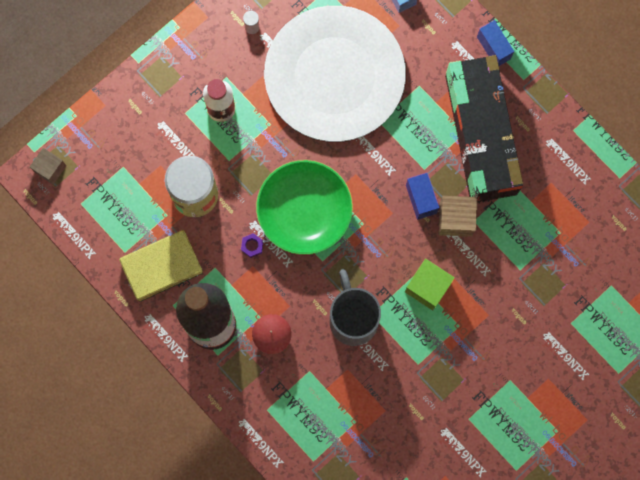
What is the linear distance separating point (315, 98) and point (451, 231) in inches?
12.12

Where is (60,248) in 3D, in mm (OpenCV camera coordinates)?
(-407, 13, 2194)

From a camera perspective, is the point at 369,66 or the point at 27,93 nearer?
the point at 369,66

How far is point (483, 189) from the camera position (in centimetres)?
214.0

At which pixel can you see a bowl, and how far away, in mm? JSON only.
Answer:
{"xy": [304, 207], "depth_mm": 2203}

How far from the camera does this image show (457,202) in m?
2.156

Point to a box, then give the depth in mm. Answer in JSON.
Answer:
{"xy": [483, 129], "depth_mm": 2158}

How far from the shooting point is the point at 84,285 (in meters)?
3.063

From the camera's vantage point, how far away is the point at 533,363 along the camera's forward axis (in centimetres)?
216.3

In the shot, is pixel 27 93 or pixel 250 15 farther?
pixel 27 93

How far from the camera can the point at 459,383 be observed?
7.077 feet

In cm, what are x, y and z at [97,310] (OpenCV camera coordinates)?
(-48.5, 15.4, 305.3)

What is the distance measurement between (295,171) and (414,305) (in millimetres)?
280

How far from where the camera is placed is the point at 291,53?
2244 mm

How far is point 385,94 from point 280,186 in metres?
0.224

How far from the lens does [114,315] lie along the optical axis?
305.1cm

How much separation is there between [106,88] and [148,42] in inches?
3.98

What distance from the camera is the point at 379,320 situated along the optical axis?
6.802 ft

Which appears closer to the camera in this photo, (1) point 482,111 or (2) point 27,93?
(1) point 482,111
